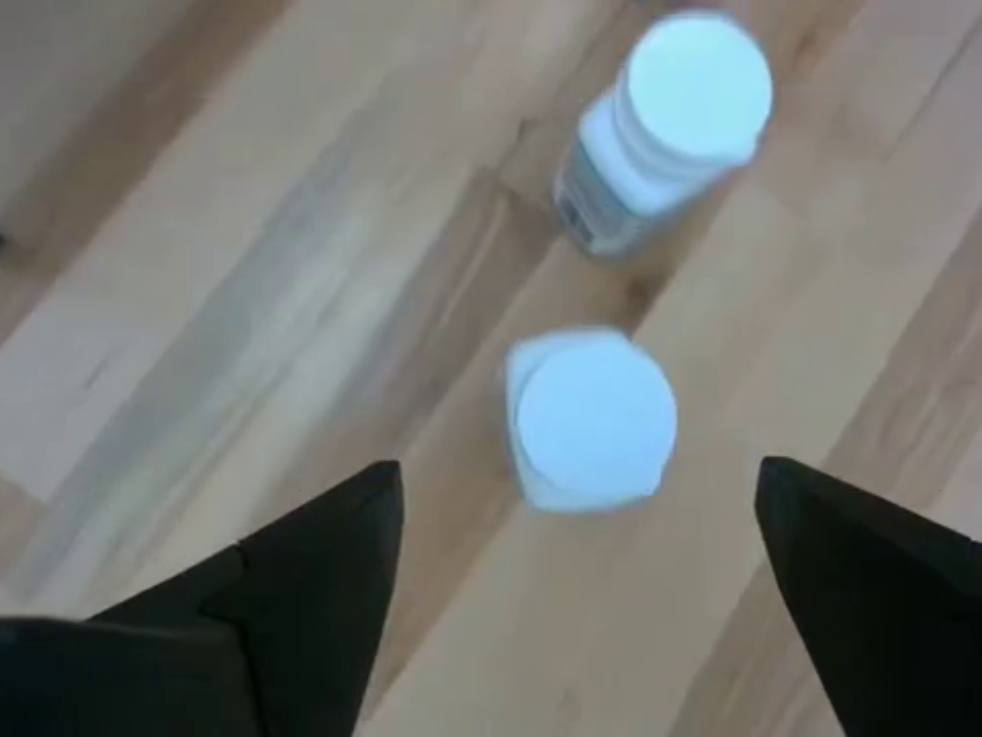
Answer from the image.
### From the spot where the gripper fingertips meet, where is the white bottle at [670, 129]? I want three numbers in mm, along the camera axes x right, y down, z forward.
[28, -81, 58]

